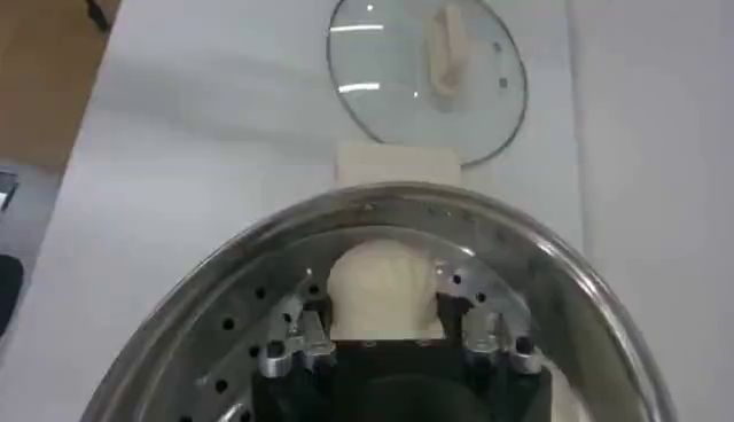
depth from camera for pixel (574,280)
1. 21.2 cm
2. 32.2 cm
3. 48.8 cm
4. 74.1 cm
1
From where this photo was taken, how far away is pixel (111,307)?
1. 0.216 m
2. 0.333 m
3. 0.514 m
2
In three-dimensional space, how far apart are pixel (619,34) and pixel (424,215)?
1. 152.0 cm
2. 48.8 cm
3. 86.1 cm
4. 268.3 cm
2
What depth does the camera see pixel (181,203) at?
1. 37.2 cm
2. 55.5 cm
1
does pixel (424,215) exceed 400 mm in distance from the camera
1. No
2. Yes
1
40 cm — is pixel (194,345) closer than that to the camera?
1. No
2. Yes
2
